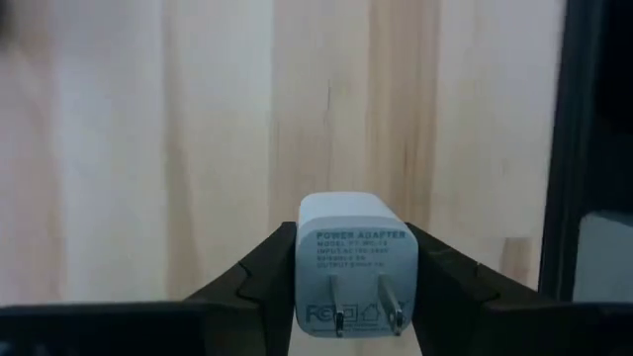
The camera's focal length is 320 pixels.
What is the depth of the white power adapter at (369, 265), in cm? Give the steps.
Physical size ≈ 3.1 cm
Edge pixels: (295, 265), (416, 265)
Apparent size = 416 − 295 = 121 px
Distance = focal length × physical size / apparent size = 320 × 3.1 / 121 = 8.2 cm
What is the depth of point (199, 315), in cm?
3.4
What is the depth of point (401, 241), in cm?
8.0
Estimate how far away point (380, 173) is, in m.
0.150
